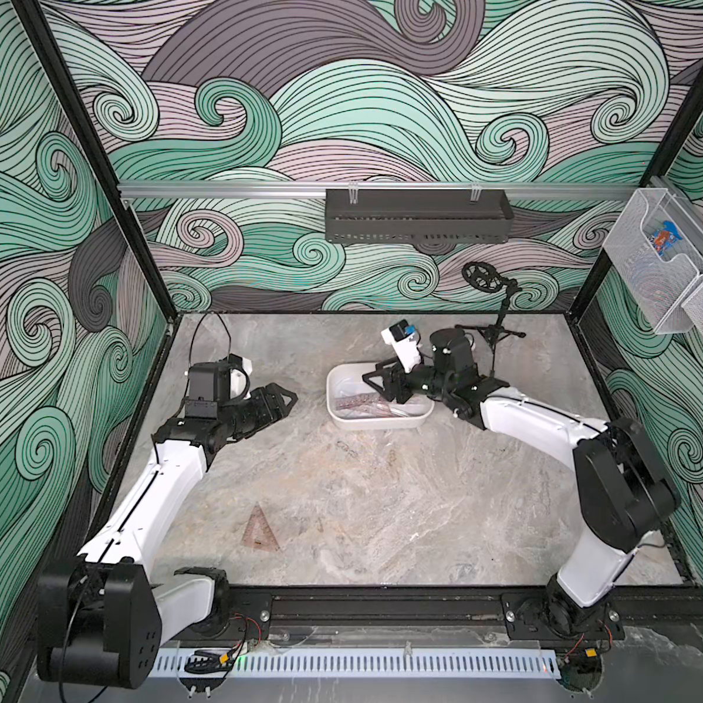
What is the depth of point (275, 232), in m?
1.088
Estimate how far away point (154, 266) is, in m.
1.137
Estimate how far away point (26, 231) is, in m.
0.737
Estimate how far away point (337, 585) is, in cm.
78.9
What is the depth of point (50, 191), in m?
0.791
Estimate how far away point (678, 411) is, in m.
0.892
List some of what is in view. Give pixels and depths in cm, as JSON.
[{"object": "black tripod microphone stand", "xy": [486, 277], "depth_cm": 98.4}, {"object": "blue packet in bin", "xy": [662, 241], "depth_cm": 85.7}, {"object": "black front base rail", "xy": [659, 608], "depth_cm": 76.6}, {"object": "white perforated cable duct", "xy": [511, 659], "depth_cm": 71.1}, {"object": "pink small triangle ruler", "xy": [259, 532], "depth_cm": 84.6}]
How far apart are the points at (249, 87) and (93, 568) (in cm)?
83.3
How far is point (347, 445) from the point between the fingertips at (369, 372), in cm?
20.3
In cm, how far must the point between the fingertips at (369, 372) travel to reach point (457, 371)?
21.8
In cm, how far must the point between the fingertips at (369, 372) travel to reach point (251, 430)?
26.3
